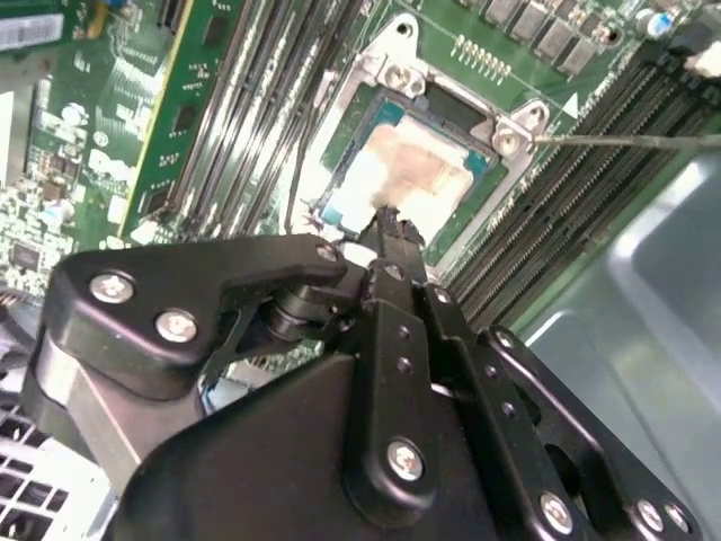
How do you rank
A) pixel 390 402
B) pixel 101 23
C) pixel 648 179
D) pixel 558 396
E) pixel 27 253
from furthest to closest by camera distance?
pixel 27 253 > pixel 648 179 > pixel 101 23 > pixel 558 396 > pixel 390 402

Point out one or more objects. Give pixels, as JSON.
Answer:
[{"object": "wire", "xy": [631, 140]}]

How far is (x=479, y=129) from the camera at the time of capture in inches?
6.37

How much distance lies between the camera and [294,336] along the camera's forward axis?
109 mm

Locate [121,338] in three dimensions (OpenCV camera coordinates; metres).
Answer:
(-0.033, 0.010, 0.063)

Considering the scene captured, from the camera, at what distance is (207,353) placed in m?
0.069

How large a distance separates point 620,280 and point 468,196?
7.1 centimetres

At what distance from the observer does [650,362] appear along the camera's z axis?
0.497 ft

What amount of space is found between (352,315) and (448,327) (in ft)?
0.081

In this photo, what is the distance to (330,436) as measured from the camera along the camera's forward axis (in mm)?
68

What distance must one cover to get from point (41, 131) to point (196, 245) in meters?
0.129

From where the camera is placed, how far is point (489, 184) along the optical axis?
6.86 inches

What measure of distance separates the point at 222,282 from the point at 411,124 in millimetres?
101

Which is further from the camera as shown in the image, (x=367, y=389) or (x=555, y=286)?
(x=555, y=286)

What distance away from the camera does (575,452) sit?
0.315 ft

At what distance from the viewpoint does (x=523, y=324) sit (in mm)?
212

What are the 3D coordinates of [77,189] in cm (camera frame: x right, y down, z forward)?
(-11.6, -3.2, 18.3)

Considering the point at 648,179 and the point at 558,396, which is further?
the point at 648,179
